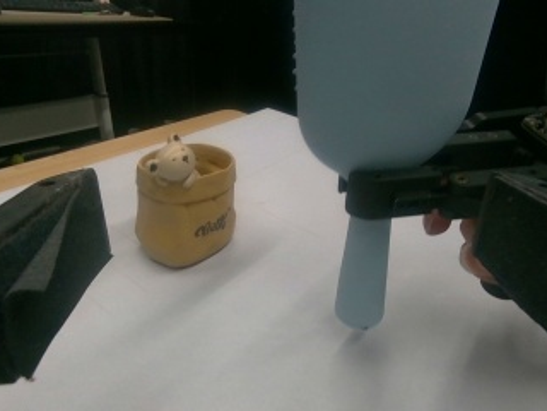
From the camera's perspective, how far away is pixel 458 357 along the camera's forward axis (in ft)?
0.81

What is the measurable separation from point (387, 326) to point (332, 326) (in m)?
0.04

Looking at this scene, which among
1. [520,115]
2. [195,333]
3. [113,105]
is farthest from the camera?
[113,105]

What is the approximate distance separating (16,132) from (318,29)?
5.788ft

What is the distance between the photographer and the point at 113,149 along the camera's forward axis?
51.8cm

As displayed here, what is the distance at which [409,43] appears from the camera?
128 mm

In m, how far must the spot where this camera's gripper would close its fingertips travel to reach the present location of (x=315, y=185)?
0.34

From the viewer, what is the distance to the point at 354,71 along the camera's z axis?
0.443 feet

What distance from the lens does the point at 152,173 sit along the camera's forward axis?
0.25 metres

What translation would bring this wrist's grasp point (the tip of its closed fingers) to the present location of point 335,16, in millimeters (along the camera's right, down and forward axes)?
(17, -60, 19)

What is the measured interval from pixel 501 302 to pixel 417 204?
0.636 feet

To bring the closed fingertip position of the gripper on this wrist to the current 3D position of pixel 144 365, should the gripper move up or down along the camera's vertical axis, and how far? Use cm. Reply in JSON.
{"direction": "down", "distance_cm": 10.1}

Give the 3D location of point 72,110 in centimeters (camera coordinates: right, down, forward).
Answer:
(-90.2, -42.6, 165.4)

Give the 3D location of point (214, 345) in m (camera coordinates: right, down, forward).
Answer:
(-0.038, 0.090, 0.239)

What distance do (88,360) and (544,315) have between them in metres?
0.23

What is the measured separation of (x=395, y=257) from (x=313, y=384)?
0.15 meters

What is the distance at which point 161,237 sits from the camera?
282 millimetres

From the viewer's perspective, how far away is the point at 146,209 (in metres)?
0.28

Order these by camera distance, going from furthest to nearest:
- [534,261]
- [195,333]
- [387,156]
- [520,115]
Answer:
[195,333] → [520,115] → [387,156] → [534,261]

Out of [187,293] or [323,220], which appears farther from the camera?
[323,220]

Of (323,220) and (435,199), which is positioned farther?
(323,220)

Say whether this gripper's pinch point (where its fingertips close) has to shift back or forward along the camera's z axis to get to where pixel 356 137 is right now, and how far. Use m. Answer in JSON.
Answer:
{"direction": "forward", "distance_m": 0.043}

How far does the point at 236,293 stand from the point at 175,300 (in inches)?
1.78

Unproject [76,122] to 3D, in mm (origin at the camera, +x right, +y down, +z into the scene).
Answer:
(-903, -379, 1684)

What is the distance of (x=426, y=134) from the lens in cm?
15.1

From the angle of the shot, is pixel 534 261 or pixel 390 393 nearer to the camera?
pixel 534 261

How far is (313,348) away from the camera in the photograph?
24.4cm
